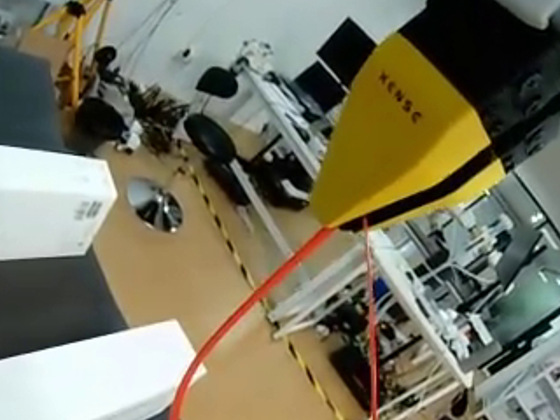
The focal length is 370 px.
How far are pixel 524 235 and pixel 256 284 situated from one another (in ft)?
5.209

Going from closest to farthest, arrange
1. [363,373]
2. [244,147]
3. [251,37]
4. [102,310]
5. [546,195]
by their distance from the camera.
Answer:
[102,310], [363,373], [251,37], [244,147], [546,195]

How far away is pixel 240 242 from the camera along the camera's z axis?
2.418m

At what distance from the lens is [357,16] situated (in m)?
3.287

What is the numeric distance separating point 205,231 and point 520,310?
16.254 feet

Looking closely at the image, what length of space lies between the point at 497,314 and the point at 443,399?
255.7 cm

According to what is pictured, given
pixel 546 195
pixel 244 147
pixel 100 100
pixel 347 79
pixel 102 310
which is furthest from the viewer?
pixel 546 195

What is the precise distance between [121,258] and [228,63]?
210.1 cm

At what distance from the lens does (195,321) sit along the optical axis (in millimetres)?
1617

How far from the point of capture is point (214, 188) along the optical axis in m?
2.648

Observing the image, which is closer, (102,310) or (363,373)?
(102,310)

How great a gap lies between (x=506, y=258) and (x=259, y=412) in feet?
5.137

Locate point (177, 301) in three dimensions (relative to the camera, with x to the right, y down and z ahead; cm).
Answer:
(-48.7, 40.0, 163.2)

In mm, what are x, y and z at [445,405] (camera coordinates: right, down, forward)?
(1550, 1896, 2961)

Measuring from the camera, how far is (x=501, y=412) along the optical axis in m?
3.123

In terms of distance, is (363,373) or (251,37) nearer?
(363,373)

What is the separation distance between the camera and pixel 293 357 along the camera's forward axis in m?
1.919

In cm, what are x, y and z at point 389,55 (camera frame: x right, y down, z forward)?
(2.5, -3.9, 8.4)

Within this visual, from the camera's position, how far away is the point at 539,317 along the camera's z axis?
439.2 centimetres

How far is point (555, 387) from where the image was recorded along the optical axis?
2.839 m

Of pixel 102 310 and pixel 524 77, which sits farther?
pixel 102 310

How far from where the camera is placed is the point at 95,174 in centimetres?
39.9

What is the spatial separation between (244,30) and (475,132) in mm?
3147
